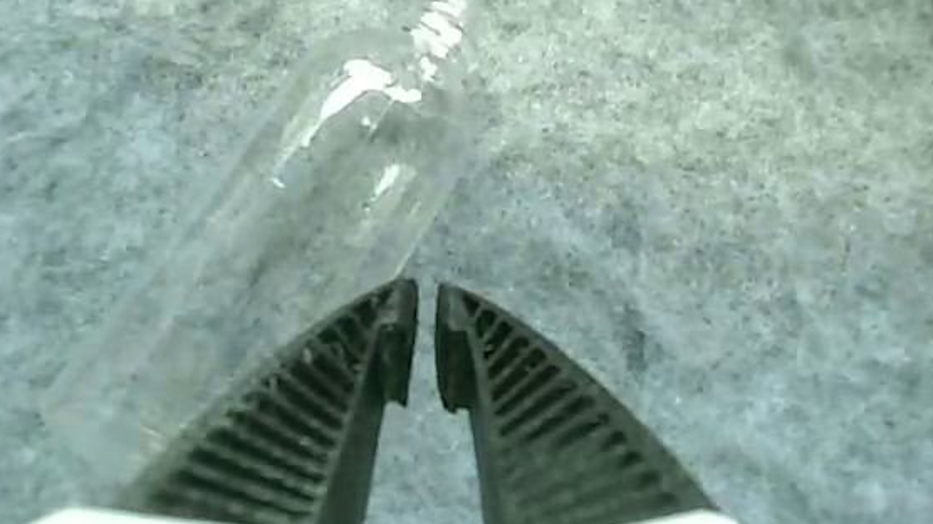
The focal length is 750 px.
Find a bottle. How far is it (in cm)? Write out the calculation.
Location: (344, 173)
Opposite edges: (108, 477), (465, 17)
Span in the image = √((465 − 108)² + (477 − 17)²) = 582 px
Real span ≈ 13.2 cm
Distance = focal length × real span ÷ span in the image = 750 × 13.2 ÷ 582 = 17.0 cm
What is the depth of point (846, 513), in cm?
14.7
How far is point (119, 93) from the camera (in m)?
0.193
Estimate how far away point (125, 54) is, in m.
0.197
